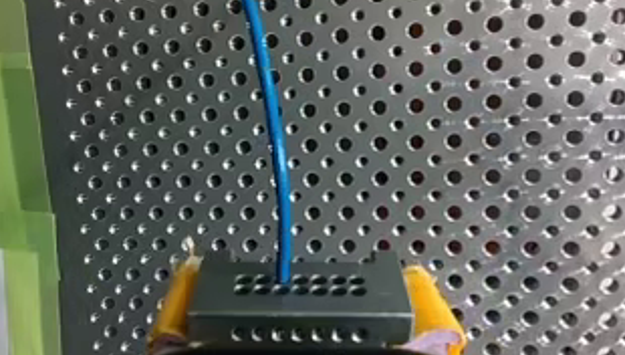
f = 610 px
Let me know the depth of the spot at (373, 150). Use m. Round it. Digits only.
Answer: 0.35
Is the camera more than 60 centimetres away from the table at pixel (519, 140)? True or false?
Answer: False.
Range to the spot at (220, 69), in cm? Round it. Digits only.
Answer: 36
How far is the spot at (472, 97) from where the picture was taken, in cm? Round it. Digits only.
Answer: 33
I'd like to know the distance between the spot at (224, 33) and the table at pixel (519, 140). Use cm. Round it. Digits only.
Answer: 17
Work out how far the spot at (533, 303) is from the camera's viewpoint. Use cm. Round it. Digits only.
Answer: 34
